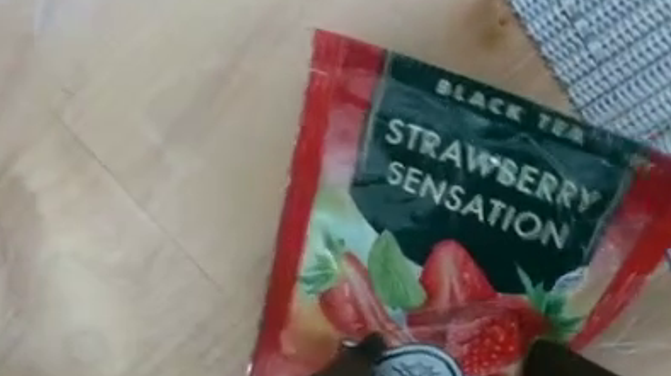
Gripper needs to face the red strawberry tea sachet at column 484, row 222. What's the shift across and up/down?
Right 0.4 centimeters, up 3.2 centimeters.

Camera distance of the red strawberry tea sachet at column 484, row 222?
8.5 centimeters.

